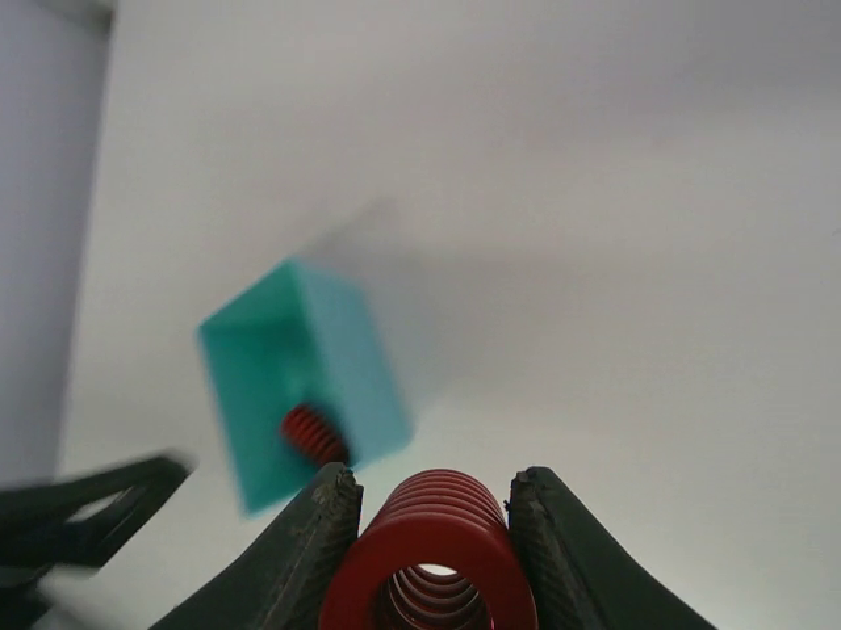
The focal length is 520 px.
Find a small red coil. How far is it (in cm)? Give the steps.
Position in the image: (312, 435)
Edges: (303, 455), (331, 421)
Apparent size = √((331 − 303)² + (455 − 421)²) = 44 px
Actual size ≈ 3.1 cm
Distance from the camera = focal length × actual size / apparent size = 520 × 3.1 / 44 = 36.6 cm
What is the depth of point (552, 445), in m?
0.310
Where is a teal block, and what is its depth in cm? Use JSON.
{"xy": [309, 374], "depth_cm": 40.5}
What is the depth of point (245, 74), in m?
0.478
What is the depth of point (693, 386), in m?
0.276
